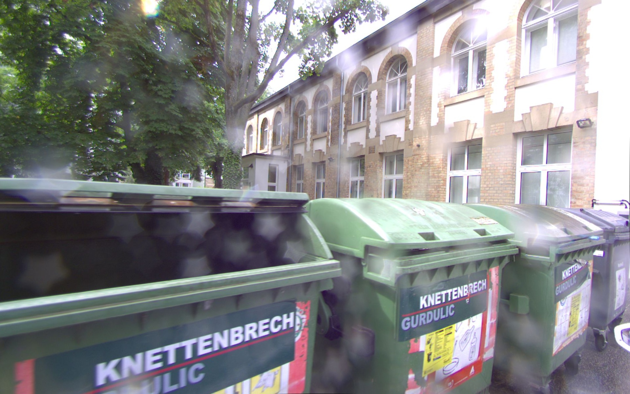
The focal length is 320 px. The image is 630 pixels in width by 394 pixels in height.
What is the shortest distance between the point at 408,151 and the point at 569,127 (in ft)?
15.3

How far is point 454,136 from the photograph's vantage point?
9765 mm

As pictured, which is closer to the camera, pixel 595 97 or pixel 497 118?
pixel 595 97

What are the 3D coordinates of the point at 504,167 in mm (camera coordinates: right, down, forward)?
(4912, -797, 8499)

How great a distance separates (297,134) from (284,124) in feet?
5.44

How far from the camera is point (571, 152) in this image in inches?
288

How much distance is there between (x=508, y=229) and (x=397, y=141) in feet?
32.4

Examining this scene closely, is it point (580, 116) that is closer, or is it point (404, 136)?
point (580, 116)

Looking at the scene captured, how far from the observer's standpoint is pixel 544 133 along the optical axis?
804 cm

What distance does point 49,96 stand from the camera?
14.6 metres

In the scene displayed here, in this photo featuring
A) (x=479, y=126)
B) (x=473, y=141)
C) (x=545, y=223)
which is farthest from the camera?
(x=473, y=141)

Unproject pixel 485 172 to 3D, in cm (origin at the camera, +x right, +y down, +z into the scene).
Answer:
(463, -70, 890)

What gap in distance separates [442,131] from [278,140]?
11893 millimetres

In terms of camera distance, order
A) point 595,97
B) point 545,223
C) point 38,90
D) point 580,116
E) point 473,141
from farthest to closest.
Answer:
point 38,90, point 473,141, point 580,116, point 595,97, point 545,223

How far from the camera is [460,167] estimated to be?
32.3ft

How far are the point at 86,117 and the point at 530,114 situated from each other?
589 inches

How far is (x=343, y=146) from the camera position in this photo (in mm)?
14434

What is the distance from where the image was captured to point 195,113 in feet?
51.4

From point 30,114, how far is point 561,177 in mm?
17136

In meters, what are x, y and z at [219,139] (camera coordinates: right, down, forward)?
(-11.26, -6.62, 37.07)

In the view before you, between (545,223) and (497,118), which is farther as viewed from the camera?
(497,118)

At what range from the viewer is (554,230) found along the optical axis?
213cm

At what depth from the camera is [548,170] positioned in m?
8.30
